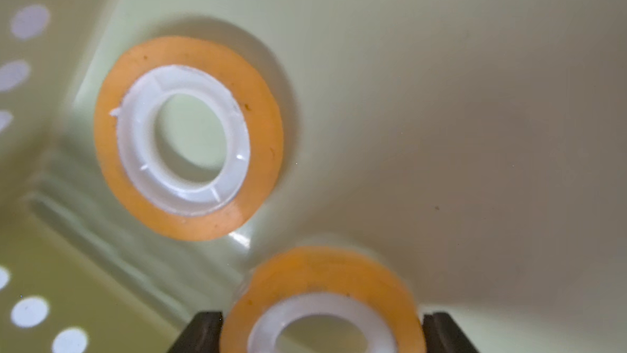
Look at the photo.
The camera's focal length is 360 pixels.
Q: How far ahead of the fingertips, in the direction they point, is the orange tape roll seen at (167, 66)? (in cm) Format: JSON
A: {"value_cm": 3.1}
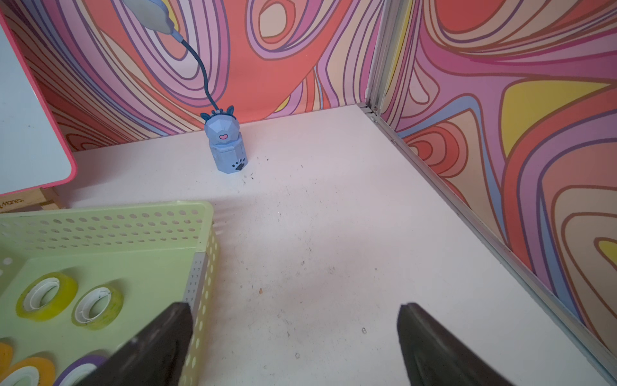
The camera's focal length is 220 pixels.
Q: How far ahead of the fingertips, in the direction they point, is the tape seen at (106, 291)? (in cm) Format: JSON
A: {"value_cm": 12.1}
